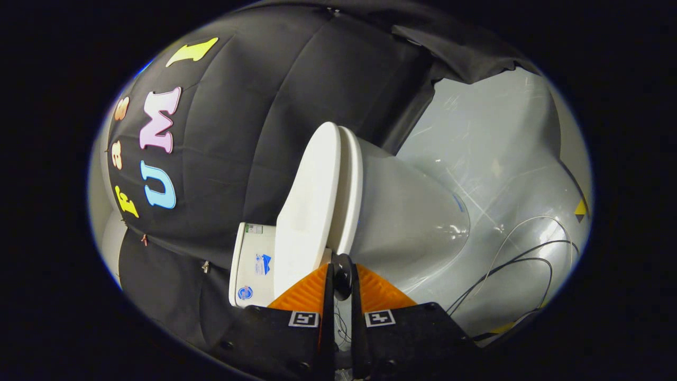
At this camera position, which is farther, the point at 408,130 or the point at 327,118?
the point at 408,130

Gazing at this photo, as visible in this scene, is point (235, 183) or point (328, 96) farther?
point (235, 183)

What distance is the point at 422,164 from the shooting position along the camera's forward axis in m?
0.61

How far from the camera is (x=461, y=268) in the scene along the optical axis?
35.4cm

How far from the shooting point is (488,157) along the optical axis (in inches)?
14.77

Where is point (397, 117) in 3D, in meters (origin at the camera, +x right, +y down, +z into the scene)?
(0.240, -0.404, 0.665)

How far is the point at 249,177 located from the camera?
0.69 m

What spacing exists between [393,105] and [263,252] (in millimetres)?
812

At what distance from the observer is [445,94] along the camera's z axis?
0.55 meters

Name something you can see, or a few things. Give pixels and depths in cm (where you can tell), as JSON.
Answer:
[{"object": "white seat ring", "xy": [350, 196]}, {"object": "black cloth wall", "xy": [254, 132], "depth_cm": 57.6}, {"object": "white plastic toilet", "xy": [402, 222]}, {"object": "shiny grey floor", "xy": [492, 159]}, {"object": "white tank", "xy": [251, 264], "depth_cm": 44.1}]

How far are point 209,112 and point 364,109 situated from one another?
0.65m

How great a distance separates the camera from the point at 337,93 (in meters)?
0.55

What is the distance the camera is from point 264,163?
0.67m

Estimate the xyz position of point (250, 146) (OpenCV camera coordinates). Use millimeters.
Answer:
(-375, -237, 609)

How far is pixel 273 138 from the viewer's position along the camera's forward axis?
2.011ft

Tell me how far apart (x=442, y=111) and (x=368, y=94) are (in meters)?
0.32

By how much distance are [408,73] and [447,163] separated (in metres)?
0.49

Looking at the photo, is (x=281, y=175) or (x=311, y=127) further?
(x=281, y=175)
